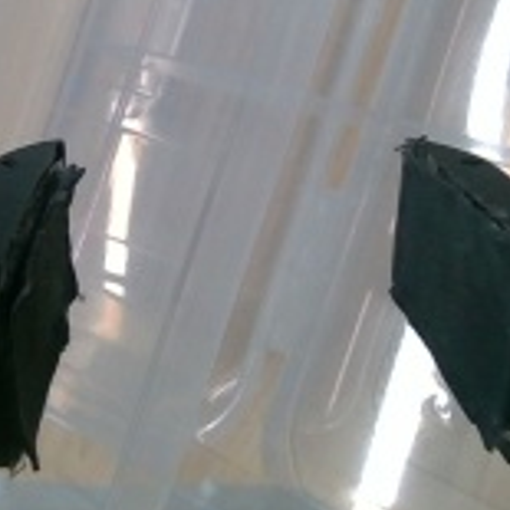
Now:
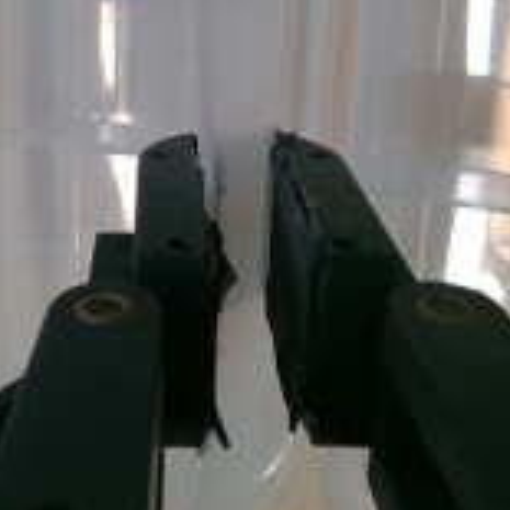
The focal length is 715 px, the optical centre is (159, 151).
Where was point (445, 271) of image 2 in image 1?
hidden
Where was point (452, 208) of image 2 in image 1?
hidden
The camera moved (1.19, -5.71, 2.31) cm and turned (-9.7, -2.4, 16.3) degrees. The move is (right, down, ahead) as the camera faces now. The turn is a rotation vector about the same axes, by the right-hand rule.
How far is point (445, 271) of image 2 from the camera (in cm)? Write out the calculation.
Match in image 1: hidden, so can't triangulate
Depth by eye ≈ 26.4 cm
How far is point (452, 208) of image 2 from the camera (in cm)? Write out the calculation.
Match in image 1: hidden, so can't triangulate
Depth by eye ≈ 26.0 cm
